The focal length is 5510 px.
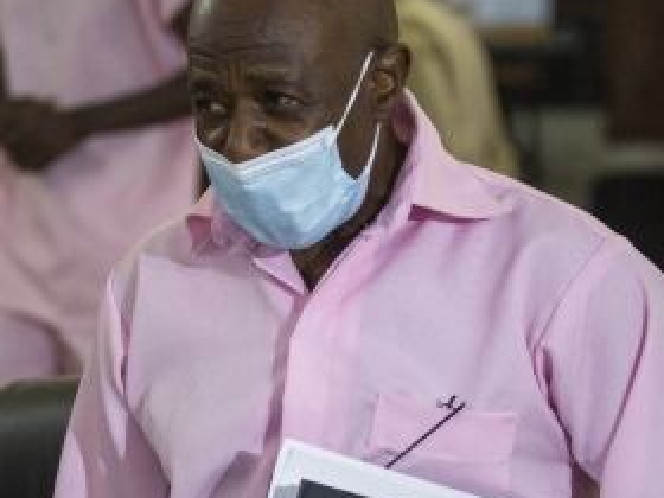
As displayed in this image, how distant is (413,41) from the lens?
10071 millimetres

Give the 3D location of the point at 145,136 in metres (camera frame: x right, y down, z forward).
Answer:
(-0.30, -0.18, 8.87)

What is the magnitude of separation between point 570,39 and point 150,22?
14641mm

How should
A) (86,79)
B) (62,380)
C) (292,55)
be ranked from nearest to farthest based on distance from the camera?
(292,55)
(62,380)
(86,79)

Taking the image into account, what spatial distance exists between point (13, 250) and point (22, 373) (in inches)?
8.9

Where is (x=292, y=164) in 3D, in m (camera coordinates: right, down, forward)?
(-0.03, -0.06, 3.82)

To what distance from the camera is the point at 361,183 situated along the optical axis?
3947 mm

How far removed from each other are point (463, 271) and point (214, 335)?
21 cm

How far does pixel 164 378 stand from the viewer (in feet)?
13.2

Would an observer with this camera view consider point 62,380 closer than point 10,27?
Yes

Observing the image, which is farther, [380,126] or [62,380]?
[62,380]

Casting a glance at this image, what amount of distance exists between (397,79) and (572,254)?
0.68 feet

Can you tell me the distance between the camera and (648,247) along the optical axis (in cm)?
1016

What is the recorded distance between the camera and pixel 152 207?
8942 mm

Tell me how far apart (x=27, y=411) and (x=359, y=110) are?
165cm

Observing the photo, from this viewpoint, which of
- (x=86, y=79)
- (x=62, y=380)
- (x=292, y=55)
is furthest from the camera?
(x=86, y=79)

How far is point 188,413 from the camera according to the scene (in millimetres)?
3976

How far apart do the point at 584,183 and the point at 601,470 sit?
52.8ft

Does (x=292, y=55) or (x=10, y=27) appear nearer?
(x=292, y=55)

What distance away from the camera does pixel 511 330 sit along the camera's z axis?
12.7 feet

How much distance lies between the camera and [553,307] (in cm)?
385

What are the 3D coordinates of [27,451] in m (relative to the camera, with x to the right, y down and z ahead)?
(-0.30, 0.20, 5.46)

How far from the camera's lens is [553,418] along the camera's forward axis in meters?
3.90
